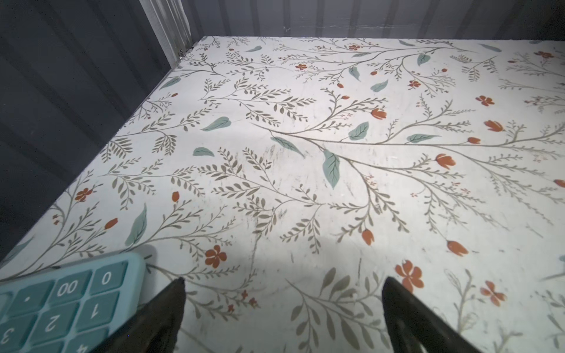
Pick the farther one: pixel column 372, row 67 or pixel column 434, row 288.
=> Pixel column 372, row 67.
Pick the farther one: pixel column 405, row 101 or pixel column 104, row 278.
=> Pixel column 405, row 101.
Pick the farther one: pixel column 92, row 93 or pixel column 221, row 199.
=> Pixel column 92, row 93.
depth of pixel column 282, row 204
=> Pixel column 282, row 204 sits about 15.8 cm away.
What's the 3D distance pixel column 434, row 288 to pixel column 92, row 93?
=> Estimated: 40.4 cm.
